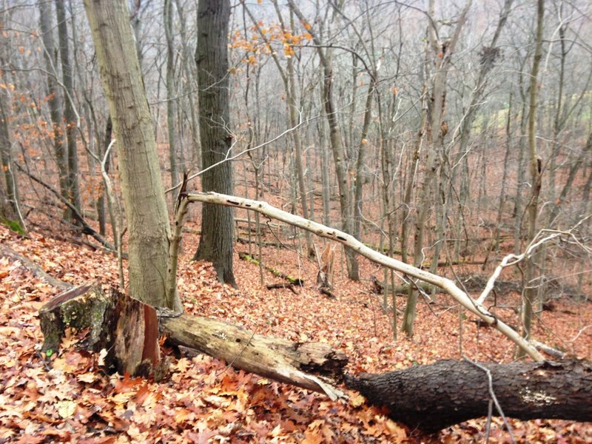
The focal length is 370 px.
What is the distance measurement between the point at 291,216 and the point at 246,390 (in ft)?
5.75

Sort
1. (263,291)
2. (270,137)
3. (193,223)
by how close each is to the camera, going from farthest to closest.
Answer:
(270,137) > (193,223) > (263,291)

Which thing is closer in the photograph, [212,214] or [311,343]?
[311,343]

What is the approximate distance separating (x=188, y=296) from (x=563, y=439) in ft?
18.7

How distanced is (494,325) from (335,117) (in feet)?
37.7

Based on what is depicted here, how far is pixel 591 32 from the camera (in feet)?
38.4

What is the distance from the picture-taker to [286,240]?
825 inches

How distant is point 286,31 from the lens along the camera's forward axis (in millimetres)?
8109

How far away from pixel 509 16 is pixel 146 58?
689 inches

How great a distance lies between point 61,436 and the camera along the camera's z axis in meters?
2.38

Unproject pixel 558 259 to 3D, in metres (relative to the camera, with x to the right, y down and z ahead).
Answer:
(11.66, 1.66, 16.53)

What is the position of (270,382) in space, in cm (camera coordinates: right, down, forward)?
(-27, 169, 393)

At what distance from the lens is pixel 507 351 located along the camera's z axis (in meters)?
10.2

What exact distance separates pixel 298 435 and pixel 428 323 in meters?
9.86

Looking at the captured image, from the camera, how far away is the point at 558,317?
14.7 metres

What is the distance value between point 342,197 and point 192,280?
771cm

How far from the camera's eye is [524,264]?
8906 mm

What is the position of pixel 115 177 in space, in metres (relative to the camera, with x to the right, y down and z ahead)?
(-7.01, -1.71, 14.41)

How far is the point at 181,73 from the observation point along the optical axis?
20.6m

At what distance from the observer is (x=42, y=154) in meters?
15.8

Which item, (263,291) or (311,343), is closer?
(311,343)

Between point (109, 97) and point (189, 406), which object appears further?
point (109, 97)

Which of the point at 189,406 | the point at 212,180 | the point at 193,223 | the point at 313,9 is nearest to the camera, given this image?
the point at 189,406
